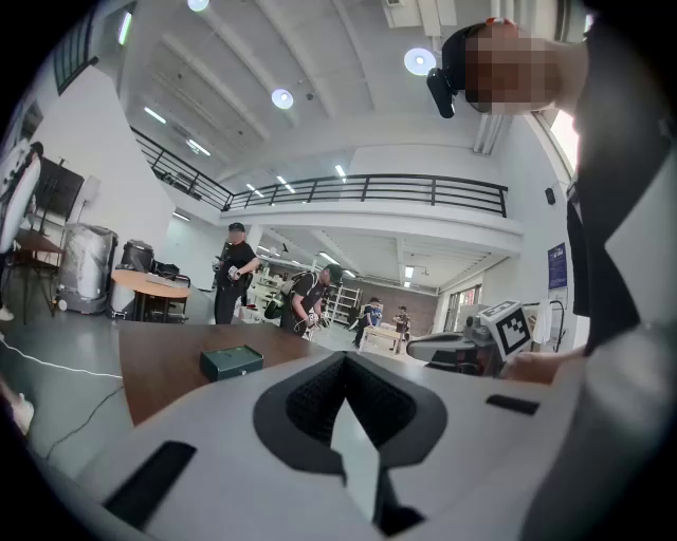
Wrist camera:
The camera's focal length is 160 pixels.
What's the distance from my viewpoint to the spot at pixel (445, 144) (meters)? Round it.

It's about 2.53 m away.

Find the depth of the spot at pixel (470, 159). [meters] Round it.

About 2.31 m.

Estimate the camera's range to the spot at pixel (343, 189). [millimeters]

Close to 3080 mm.

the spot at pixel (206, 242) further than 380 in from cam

no

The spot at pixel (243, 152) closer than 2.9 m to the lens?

no

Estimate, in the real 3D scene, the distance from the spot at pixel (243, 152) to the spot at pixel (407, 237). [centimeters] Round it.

My estimate is 706 cm.

